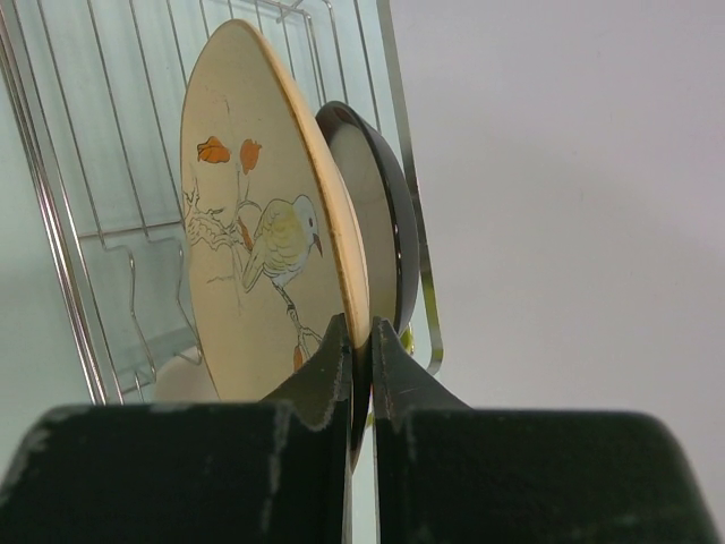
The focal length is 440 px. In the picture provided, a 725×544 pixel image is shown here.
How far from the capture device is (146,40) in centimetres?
35.0

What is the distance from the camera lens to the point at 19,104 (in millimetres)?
285

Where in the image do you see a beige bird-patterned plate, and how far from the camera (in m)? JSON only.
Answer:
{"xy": [250, 227], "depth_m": 0.195}

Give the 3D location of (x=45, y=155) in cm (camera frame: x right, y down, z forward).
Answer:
(-21.2, -7.8, 29.4)

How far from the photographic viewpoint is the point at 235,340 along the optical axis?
0.725ft

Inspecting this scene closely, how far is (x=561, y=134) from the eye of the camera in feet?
1.499

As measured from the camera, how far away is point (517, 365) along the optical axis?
0.544 metres

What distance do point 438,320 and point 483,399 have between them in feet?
0.392

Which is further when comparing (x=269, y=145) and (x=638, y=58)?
(x=638, y=58)

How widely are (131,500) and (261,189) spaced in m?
0.163

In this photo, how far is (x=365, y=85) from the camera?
559mm

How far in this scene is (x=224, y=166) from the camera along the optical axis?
20.0 cm

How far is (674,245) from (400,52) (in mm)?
377

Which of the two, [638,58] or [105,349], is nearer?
[105,349]

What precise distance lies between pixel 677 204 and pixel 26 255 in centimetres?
52.6

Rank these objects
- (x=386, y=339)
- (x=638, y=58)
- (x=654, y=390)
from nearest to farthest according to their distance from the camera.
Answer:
(x=386, y=339) < (x=638, y=58) < (x=654, y=390)

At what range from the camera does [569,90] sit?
44.3 cm

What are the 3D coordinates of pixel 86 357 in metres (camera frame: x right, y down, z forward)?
(-0.190, 0.058, 0.302)
